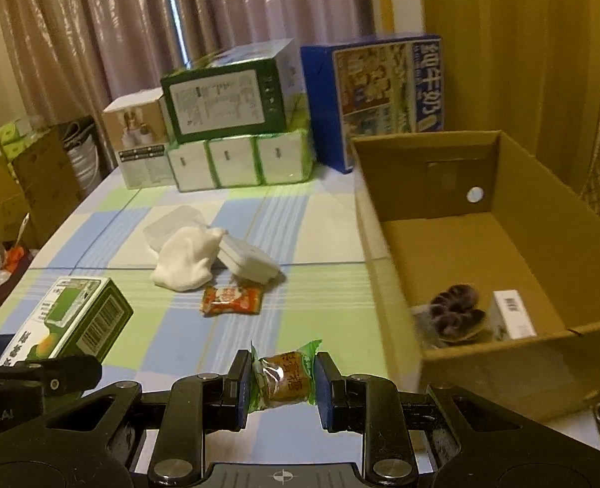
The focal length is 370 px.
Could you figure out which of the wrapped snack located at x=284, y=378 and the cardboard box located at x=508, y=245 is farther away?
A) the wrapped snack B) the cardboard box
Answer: B
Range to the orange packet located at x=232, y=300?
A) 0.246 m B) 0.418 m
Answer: B
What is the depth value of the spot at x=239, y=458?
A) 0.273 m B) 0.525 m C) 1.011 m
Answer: A
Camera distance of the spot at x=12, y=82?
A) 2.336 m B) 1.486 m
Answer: B
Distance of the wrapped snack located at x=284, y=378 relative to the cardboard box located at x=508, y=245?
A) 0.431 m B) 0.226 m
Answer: A
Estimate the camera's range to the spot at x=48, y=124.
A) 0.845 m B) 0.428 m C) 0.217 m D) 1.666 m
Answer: D
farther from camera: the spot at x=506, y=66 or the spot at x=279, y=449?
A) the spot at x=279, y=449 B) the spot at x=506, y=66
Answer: B
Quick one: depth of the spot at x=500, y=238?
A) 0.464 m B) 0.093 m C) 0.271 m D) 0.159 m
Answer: A
